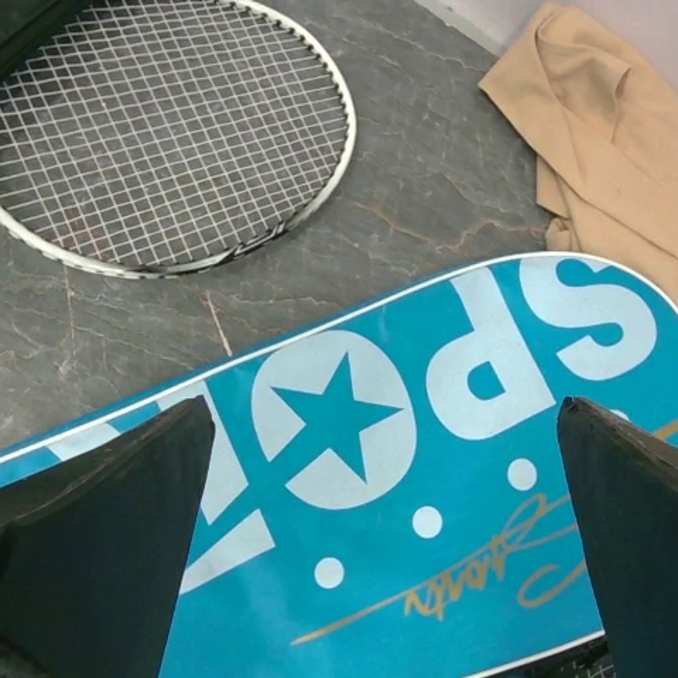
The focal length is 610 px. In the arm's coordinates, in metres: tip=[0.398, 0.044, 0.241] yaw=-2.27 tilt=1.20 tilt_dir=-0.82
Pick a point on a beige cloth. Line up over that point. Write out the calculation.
Beige cloth: at (646, 189)
Going straight down, the gripper lands at: (275, 472)
Gap right in the picture ~ 0.253 m
Gap up in the picture ~ 0.206 m
Picture right, in the arm's axes = (cos(yaw), sin(yaw)) = (cos(-2.27), sin(-2.27)) = (-0.644, -0.765)
Picture up, in the arm's axes = (-sin(yaw), cos(yaw)) = (0.765, -0.644)
Move = gap right * picture right + gap up * picture up = 0.253 * (-0.644, -0.765) + 0.206 * (0.765, -0.644) = (-0.005, -0.326) m
New position = tip + move = (0.398, 0.044) + (-0.005, -0.326) = (0.393, -0.282) m
Distance to move = sqrt((-0.005)**2 + (-0.326)**2) = 0.326 m
Lined up already (within 0.02 m)? 0.326 >= 0.02, so no
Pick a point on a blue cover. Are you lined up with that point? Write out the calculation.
Blue cover: at (387, 564)
Going straight down, the gripper lands at: (275, 472)
Gap right in the picture ~ 0.063 m
Gap up in the picture ~ -0.049 m
Picture right, in the arm's axes = (cos(yaw), sin(yaw)) = (cos(-2.27), sin(-2.27)) = (-0.644, -0.765)
Picture up, in the arm's axes = (-sin(yaw), cos(yaw)) = (0.765, -0.644)
Move = gap right * picture right + gap up * picture up = 0.063 * (-0.644, -0.765) + (-0.049) * (0.765, -0.644) = (-0.078, -0.017) m
New position = tip + move = (0.398, 0.044) + (-0.078, -0.017) = (0.320, 0.027) m
Distance to move = sqrt((-0.078)**2 + (-0.017)**2) = 0.080 m
Lined up (within 0.02 m)? 0.080 >= 0.02, so no
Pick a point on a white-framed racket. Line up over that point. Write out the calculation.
White-framed racket: at (150, 151)
Going straight down, the gripper lands at: (275, 472)
Gap right in the picture ~ -0.087 m
Gap up in the picture ~ 0.196 m
Picture right, in the arm's axes = (cos(yaw), sin(yaw)) = (cos(-2.27), sin(-2.27)) = (-0.644, -0.765)
Picture up, in the arm's axes = (-sin(yaw), cos(yaw)) = (0.765, -0.644)
Move = gap right * picture right + gap up * picture up = -0.087 * (-0.644, -0.765) + 0.196 * (0.765, -0.644) = (0.206, -0.060) m
New position = tip + move = (0.398, 0.044) + (0.206, -0.060) = (0.604, -0.016) m
Distance to move = sqrt(0.206**2 + (-0.060)**2) = 0.215 m
Lined up already (within 0.02 m)? 0.215 >= 0.02, so no
